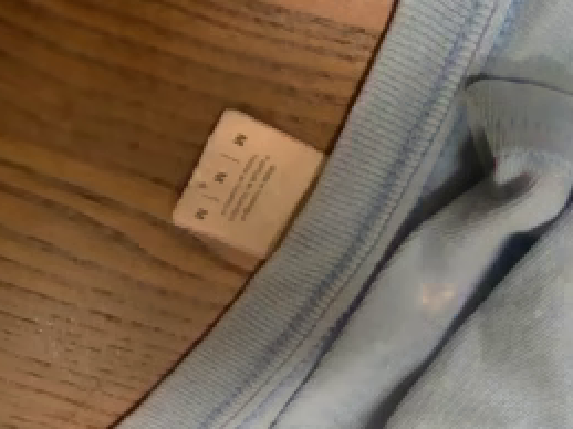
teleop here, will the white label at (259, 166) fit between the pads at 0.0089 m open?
no
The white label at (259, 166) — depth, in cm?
14.6 cm
